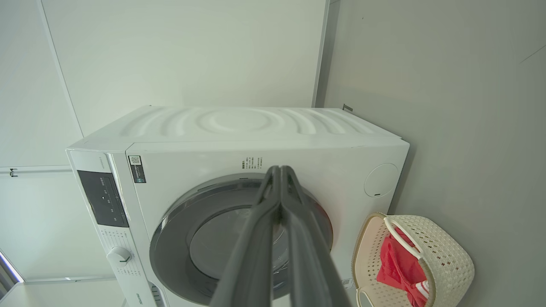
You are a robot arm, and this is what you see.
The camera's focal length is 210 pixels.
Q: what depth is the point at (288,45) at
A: Roughly 853 mm from the viewpoint.
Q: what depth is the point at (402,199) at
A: Roughly 547 mm from the viewpoint.
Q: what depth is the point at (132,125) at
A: Roughly 580 mm from the viewpoint.
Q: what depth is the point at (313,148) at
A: Roughly 452 mm from the viewpoint.
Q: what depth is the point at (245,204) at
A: Roughly 489 mm from the viewpoint.
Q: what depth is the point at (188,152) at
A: Roughly 436 mm from the viewpoint.
